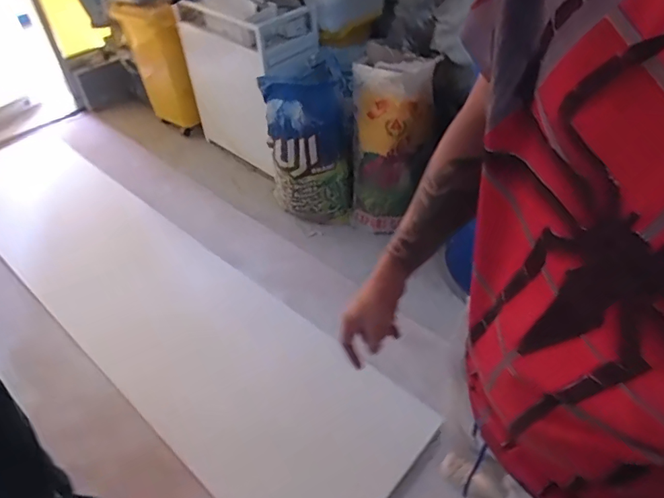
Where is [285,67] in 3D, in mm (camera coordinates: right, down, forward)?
(-166, -647, 1718)

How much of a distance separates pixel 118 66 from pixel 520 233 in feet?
9.046

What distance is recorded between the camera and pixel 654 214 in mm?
239

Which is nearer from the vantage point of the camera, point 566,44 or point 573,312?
point 566,44

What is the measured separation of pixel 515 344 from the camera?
373mm

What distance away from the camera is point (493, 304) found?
0.405 meters

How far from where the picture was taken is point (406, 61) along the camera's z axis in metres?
1.633

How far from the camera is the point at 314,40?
1.815m

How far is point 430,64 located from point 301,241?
2.557 feet

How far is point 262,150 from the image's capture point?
216.9 centimetres

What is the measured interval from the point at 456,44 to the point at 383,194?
57.0 cm

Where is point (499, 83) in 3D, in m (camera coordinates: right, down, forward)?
(0.112, -0.110, 0.322)

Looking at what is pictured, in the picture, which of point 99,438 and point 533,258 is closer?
point 533,258

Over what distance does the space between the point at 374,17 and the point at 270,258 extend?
1058 mm

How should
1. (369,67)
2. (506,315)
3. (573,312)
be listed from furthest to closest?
(369,67), (506,315), (573,312)

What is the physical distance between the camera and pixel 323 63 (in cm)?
165.2

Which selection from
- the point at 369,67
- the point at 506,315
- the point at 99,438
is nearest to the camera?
the point at 506,315

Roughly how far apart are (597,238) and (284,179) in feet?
5.297

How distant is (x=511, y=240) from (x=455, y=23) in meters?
1.553

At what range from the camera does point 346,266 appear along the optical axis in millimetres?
1755

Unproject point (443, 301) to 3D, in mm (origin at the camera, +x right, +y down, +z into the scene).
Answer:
(382, 181, 1656)

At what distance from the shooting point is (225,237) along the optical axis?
5.965 ft

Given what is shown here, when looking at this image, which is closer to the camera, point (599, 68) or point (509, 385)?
point (599, 68)
